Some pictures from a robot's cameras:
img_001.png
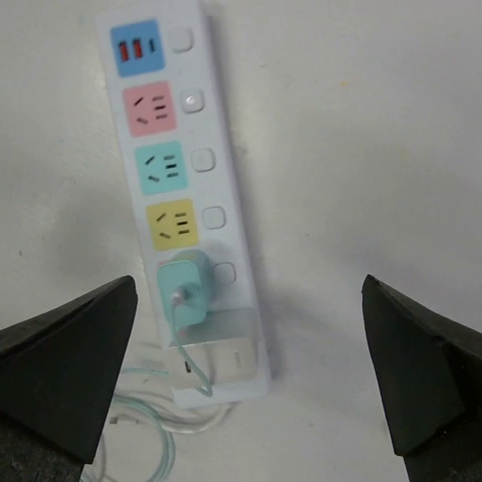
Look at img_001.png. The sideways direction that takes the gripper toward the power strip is left.
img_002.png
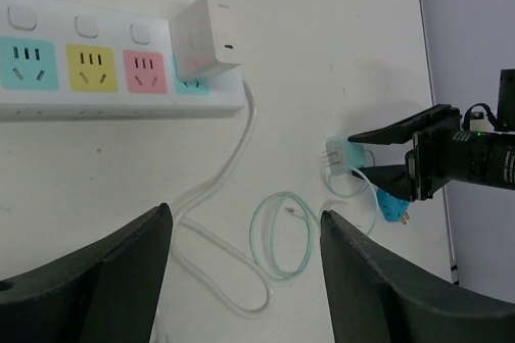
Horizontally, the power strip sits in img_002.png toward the left.
